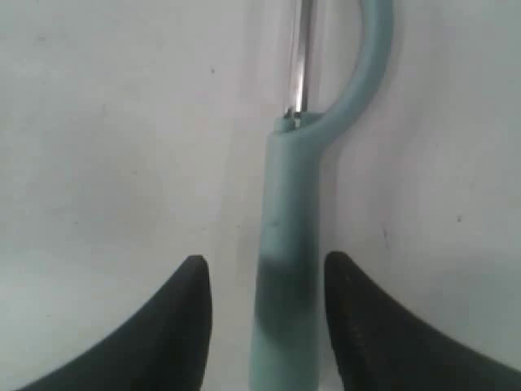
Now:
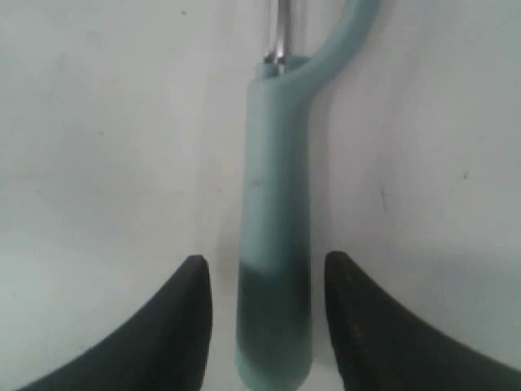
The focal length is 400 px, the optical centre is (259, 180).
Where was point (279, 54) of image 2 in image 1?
[296, 110]
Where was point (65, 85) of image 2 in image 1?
[108, 130]
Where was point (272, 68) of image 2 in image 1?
[289, 123]
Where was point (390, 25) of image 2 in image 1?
[393, 88]
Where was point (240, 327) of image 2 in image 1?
[253, 350]
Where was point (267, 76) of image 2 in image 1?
[285, 129]
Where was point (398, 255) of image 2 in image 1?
[397, 289]
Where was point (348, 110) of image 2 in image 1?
[354, 158]
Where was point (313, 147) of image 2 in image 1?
[323, 190]
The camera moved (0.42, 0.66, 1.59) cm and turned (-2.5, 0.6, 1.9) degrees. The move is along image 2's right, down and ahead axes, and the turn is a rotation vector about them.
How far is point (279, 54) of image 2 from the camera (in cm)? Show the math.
In image 1: (296, 110)
Lens distortion: small
Without the rotation = (296, 110) rotated by (2.5, -0.6, -1.9) degrees = (289, 91)
Shift in y = 91 − 54 = 37 px
Pixels from centre = 91 − 180 = -89 px
Depth = (focal length × move down − pixels from centre × move ahead) ÷ shift = (400 × 0.66 − (-89) × 1.59) ÷ 37 = (264 − (-141.51)) ÷ 37 = 405.51 ÷ 37 = 11.0 cm
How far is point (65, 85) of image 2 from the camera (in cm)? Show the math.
In image 1: (108, 130)
Lens distortion: small
Without the rotation = (108, 130) rotated by (2.5, -0.6, -1.9) degrees = (100, 117)
Shift in x = 100 − 65 = 35 px
Pixels from centre = 100 − 259 = -159 px
Depth = (focal length × move right − pixels from centre × move ahead) ÷ shift = (400 × 0.42 − (-159) × 1.59) ÷ 35 = (168 − (-252.81)) ÷ 35 = 420.81 ÷ 35 = 12.0 cm
